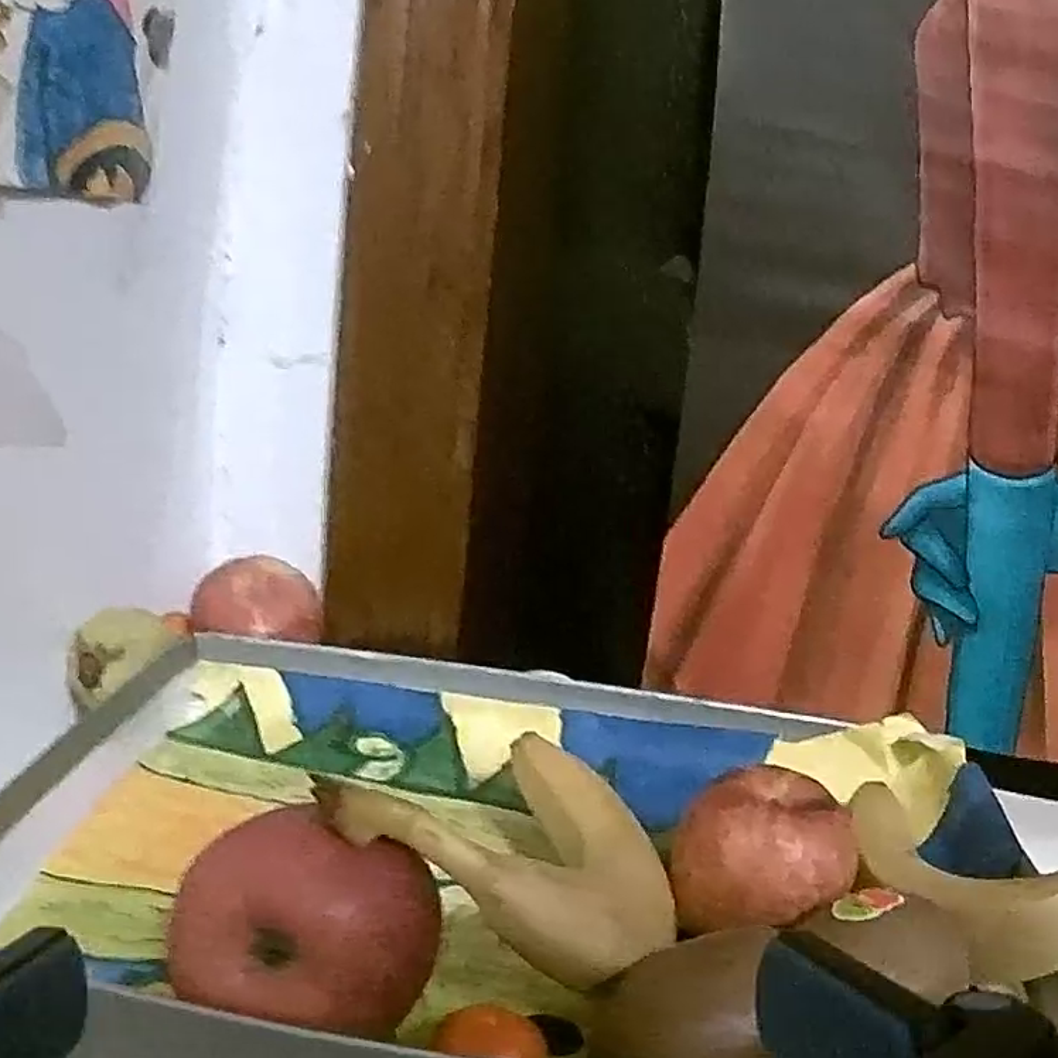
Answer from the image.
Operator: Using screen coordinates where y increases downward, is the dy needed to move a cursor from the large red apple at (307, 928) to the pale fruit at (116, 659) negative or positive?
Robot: negative
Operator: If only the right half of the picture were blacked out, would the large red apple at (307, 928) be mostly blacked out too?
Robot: no
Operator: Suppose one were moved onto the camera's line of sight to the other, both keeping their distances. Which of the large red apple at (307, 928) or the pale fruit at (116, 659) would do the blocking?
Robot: the large red apple
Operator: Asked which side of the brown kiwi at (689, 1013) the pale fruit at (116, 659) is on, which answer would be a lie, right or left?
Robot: right
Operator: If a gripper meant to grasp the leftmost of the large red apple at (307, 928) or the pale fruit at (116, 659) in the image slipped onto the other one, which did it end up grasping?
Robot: the large red apple
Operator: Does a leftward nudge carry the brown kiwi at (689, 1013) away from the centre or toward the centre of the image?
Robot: toward the centre
